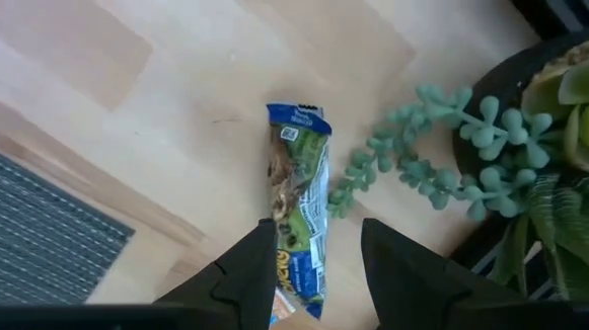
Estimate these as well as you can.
Prompt: am I lined up on the green plant located at [540, 132] to within 2 in
Answer yes or no.
Response: no

